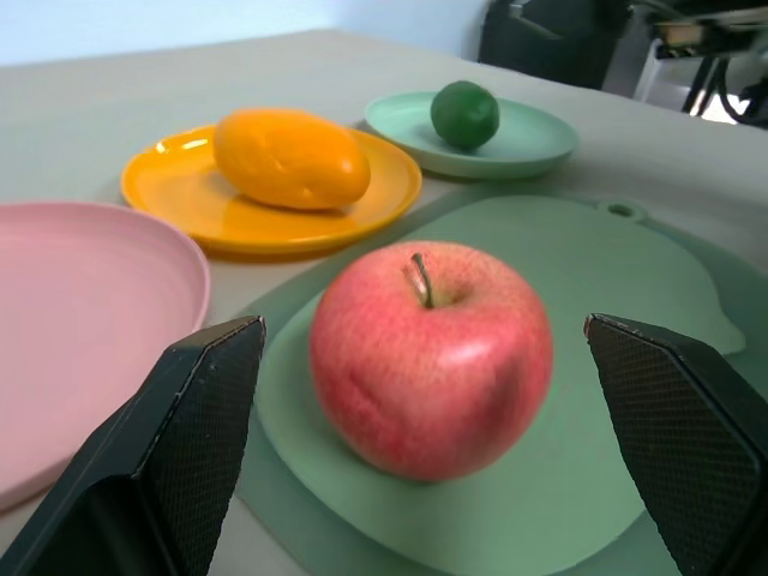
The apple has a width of 2.7in.
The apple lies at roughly 4.8in from the camera.
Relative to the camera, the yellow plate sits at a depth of 12.2in.
